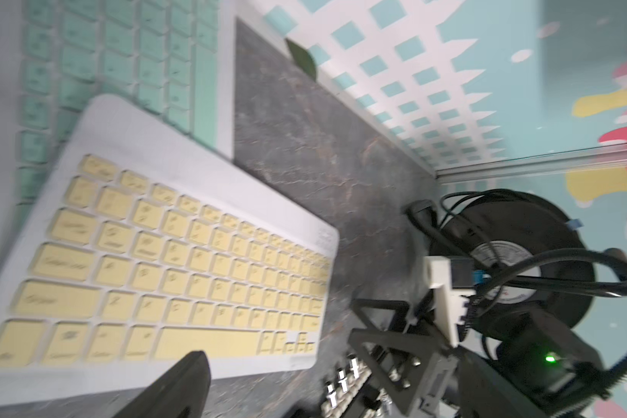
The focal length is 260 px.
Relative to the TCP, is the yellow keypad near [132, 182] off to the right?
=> No
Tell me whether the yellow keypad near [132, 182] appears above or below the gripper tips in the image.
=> Above
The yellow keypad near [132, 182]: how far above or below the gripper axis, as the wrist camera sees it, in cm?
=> Up 3.6 cm
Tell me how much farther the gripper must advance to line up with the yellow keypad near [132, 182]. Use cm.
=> Approx. 9.2 cm
